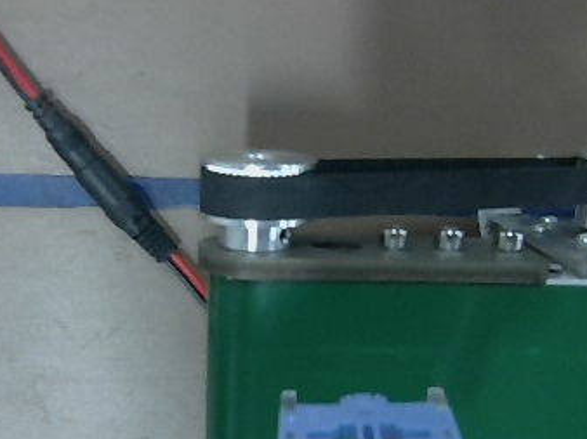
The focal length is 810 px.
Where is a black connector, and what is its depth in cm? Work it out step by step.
Location: (103, 179)
Endpoints: (33, 100), (170, 256)
Size in pixels = √((170 - 33)² + (256 - 100)²) = 208 px
Physical size ≈ 6.0 cm
Depth = focal length · physical size / size in pixels = 810 · 6.0 / 208 = 23.4 cm
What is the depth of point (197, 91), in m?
0.24
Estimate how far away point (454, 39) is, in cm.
24.5
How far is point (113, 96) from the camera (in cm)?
24.0
